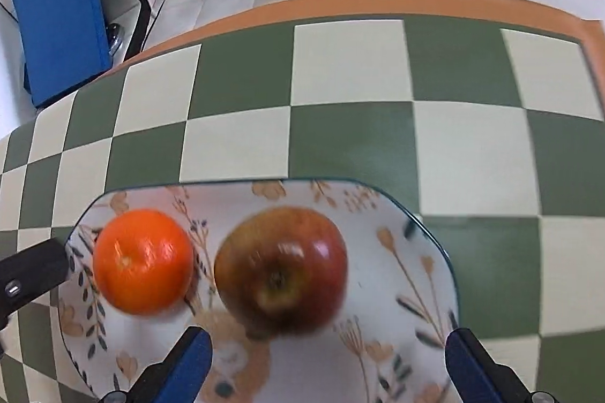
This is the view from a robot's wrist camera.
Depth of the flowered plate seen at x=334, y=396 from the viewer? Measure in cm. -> 17.5 centimetres
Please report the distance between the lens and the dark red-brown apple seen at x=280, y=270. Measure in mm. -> 131 millimetres
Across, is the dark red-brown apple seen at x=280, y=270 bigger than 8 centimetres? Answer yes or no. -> no
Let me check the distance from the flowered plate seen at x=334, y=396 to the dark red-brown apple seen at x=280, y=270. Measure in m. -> 0.092 metres
